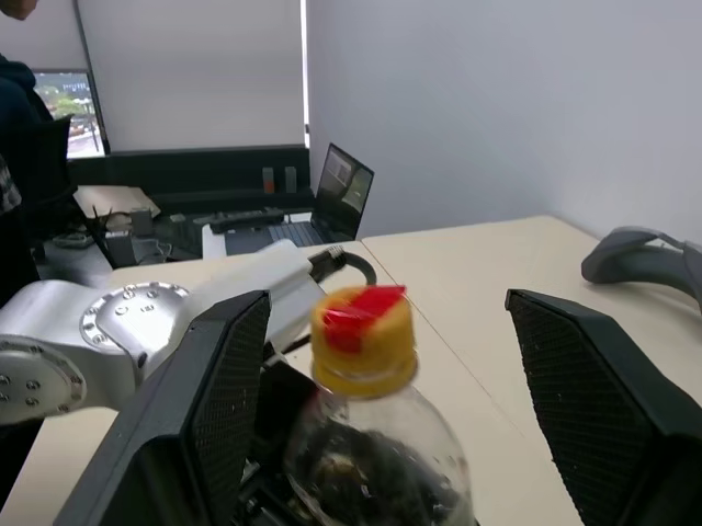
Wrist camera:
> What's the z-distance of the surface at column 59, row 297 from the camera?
The camera is 22.9 cm from the surface at column 59, row 297.
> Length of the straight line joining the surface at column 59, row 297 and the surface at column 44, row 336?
approx 3.2 cm
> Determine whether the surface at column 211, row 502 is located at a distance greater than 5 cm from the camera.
Yes
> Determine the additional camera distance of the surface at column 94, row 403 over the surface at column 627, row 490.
by 15.5 cm
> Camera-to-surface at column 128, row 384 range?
I'd estimate 20.5 cm.
